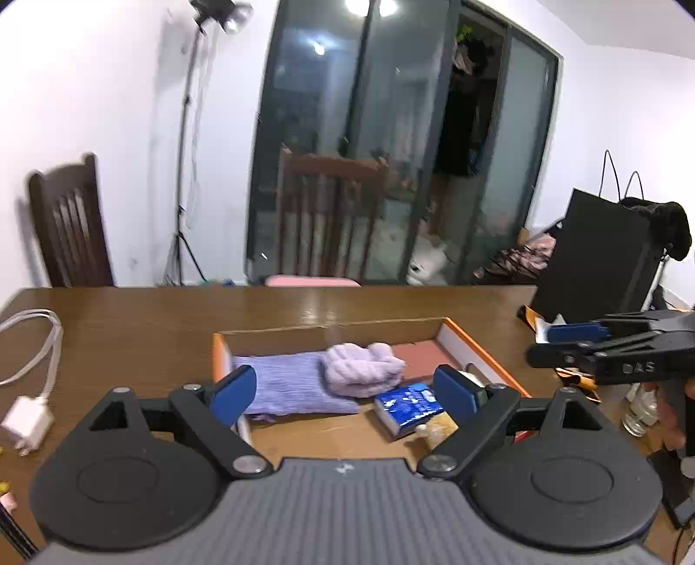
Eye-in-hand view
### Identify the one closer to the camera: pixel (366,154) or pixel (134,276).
pixel (134,276)

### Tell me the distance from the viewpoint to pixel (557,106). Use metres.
2.04 m

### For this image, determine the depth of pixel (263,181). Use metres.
1.85 m

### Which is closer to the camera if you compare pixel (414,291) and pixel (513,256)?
pixel (414,291)

